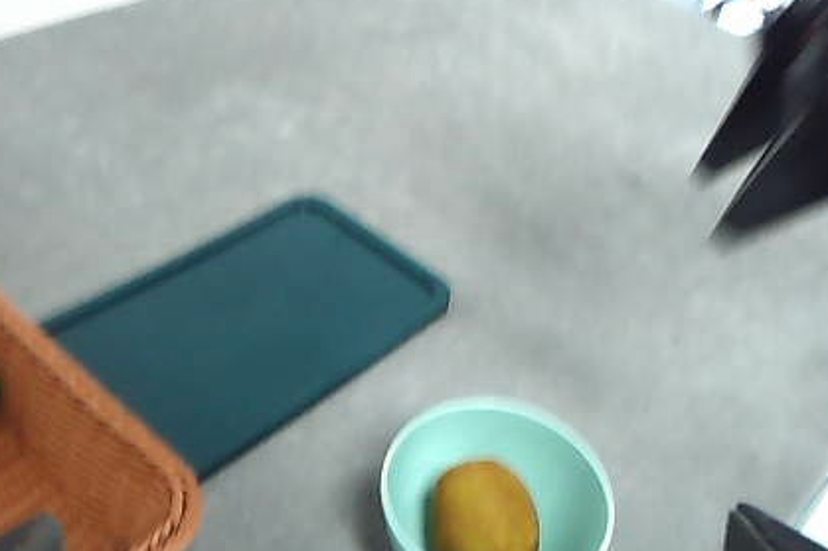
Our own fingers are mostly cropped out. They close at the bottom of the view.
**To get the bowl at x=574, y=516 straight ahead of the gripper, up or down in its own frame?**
down

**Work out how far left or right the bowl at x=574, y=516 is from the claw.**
9.3 centimetres right

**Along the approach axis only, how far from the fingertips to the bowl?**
31.1 centimetres

